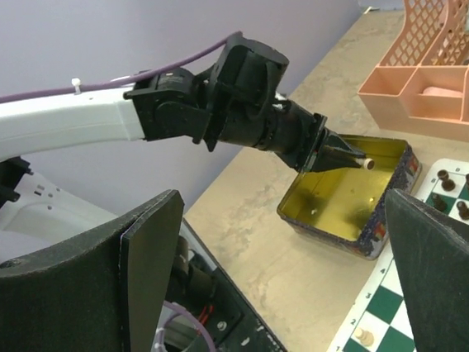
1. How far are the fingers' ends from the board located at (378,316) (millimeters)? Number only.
351
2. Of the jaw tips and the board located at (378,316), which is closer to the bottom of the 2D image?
the board located at (378,316)
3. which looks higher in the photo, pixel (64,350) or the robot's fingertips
the robot's fingertips
